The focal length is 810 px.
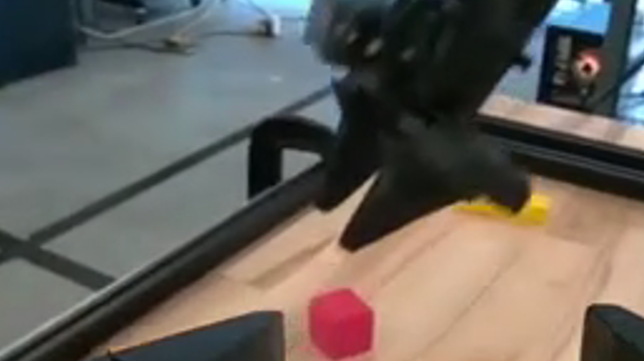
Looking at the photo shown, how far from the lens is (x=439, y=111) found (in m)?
0.430

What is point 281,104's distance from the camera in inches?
126.60

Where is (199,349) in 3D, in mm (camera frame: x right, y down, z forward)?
(-14, 19, 90)

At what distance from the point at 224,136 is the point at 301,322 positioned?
2413mm

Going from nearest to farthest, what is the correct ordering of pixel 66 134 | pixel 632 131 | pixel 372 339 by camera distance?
1. pixel 372 339
2. pixel 632 131
3. pixel 66 134

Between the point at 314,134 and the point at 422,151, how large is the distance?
0.322 m

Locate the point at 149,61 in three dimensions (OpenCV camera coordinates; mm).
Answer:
(-763, -527, 3663)

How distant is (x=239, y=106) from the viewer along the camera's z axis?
320.7 centimetres

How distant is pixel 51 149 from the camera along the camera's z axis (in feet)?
9.172

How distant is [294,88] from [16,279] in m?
1.611

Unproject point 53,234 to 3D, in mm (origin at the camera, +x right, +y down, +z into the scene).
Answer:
(-741, 151, 2283)

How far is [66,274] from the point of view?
2.097m

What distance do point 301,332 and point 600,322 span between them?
17.34 inches

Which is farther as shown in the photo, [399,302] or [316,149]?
[316,149]

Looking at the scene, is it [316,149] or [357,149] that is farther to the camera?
[316,149]

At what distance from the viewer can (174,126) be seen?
9.860 feet

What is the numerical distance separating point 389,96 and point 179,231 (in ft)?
6.377

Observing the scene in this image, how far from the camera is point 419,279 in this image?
0.590 m

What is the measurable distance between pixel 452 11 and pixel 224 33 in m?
3.787

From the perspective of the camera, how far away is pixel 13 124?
9.828ft

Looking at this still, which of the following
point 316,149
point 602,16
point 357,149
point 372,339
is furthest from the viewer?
point 602,16

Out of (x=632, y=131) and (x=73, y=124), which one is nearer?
(x=632, y=131)

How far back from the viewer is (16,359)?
1.552 feet
